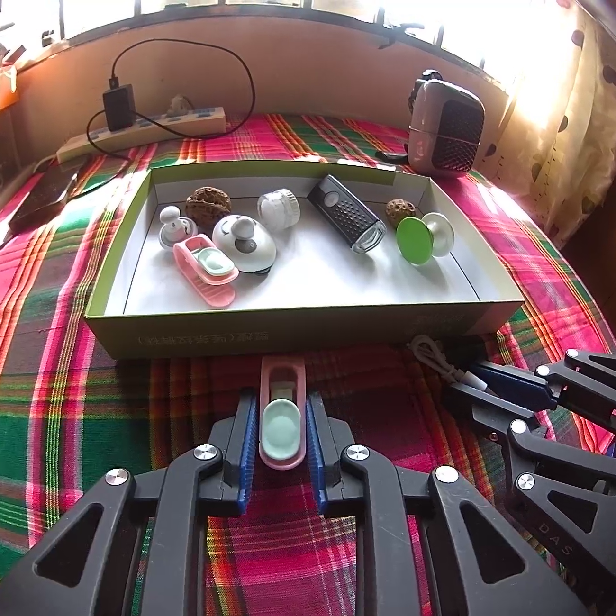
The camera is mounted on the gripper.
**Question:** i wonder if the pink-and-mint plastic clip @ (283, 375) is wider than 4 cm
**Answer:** no

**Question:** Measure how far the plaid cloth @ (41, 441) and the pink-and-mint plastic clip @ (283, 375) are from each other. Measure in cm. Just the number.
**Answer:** 13.0

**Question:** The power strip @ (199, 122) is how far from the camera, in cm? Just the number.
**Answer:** 31.5

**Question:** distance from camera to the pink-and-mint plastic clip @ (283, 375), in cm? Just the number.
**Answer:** 11.8

